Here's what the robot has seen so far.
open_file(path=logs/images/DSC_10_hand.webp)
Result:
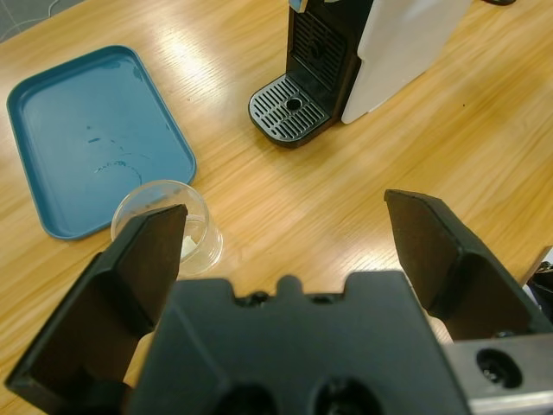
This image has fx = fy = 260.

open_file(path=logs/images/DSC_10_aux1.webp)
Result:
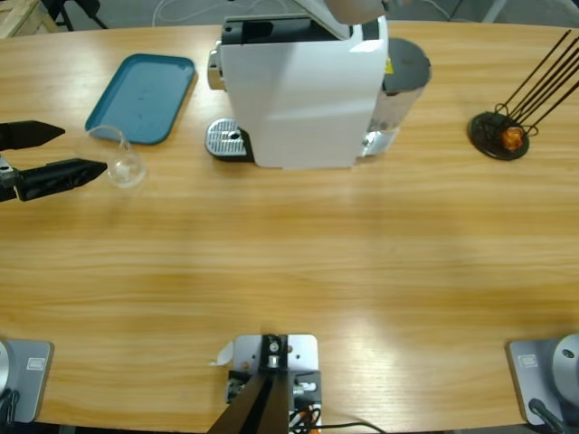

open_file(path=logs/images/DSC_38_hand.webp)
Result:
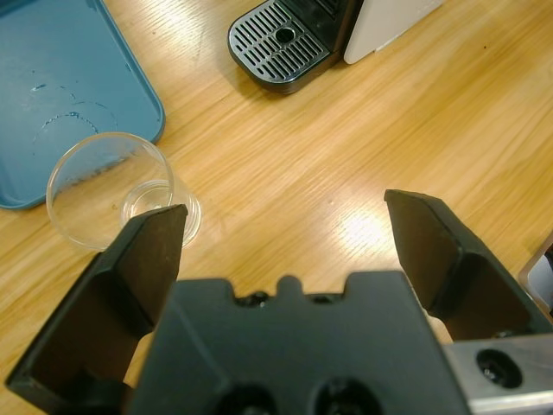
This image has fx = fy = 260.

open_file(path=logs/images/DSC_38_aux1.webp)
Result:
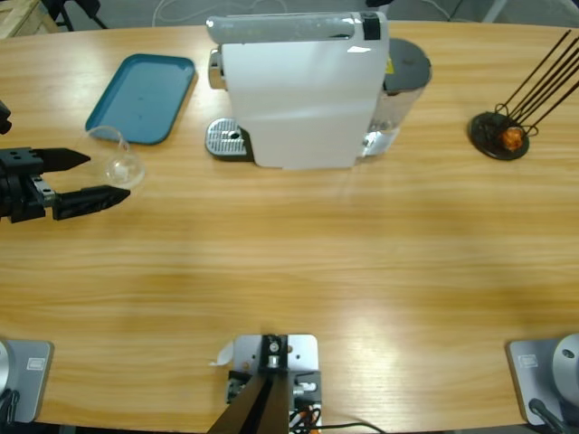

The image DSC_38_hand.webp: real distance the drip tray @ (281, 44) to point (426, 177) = 19.3 centimeters.
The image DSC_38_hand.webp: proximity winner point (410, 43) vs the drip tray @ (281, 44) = The drip tray @ (281, 44).
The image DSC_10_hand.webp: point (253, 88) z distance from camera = 34.4 centimeters.
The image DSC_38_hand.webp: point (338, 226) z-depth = 24.4 centimeters.
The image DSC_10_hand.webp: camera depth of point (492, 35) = 40.5 centimeters.
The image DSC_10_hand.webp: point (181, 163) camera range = 30.3 centimeters.
